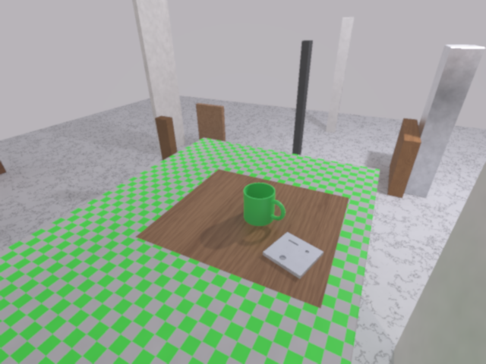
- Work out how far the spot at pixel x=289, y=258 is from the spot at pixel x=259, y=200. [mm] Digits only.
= 145
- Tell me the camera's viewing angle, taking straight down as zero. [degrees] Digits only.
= 60
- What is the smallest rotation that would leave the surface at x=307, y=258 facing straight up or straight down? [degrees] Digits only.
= 0
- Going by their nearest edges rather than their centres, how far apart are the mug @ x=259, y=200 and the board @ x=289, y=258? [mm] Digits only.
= 32
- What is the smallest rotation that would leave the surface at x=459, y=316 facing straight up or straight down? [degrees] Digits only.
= 90
